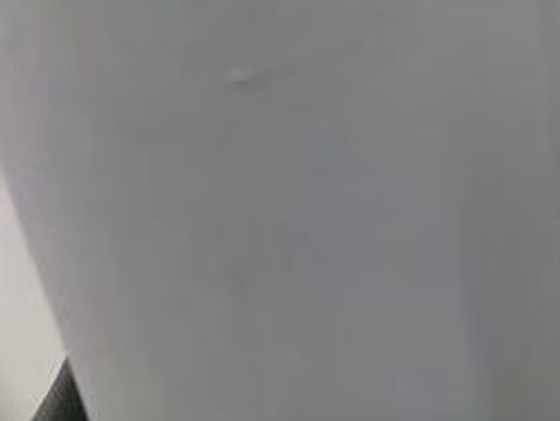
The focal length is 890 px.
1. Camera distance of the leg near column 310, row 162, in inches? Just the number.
2.0
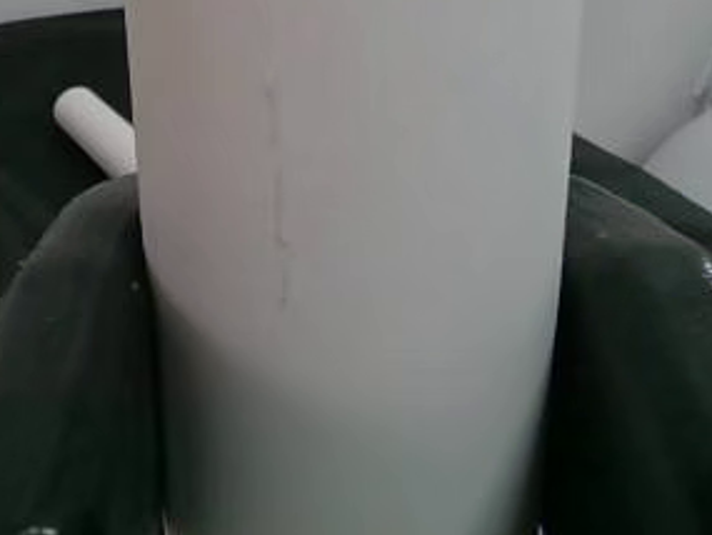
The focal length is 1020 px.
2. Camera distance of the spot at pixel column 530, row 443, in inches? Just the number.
3.0
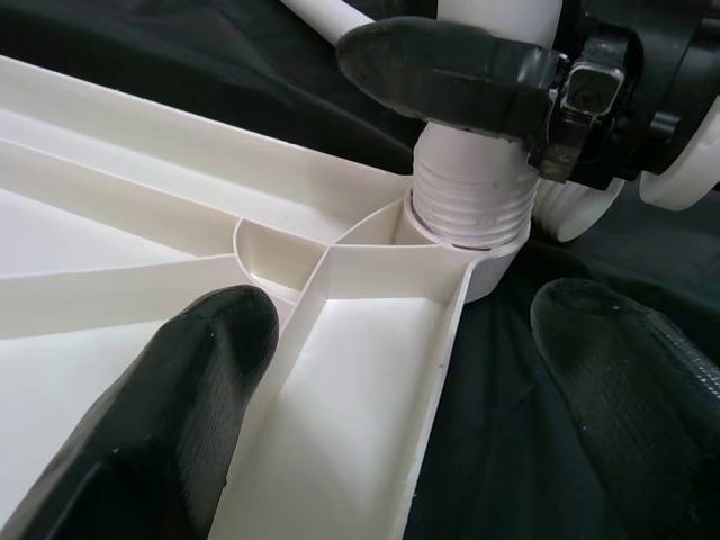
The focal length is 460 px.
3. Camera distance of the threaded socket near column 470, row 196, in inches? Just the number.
6.8
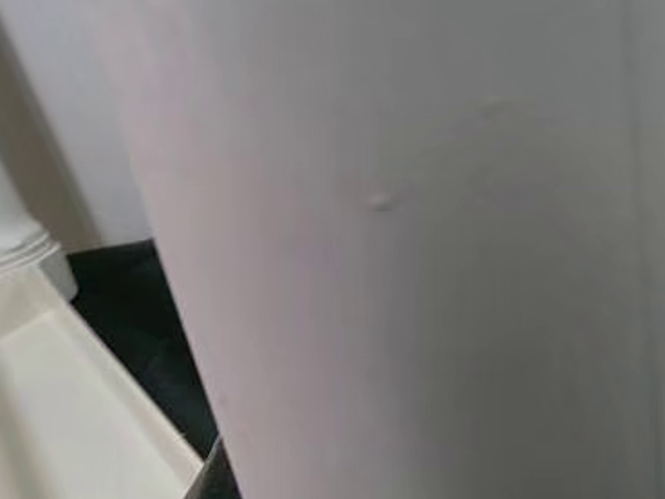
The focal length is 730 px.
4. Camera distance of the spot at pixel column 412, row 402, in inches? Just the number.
2.1
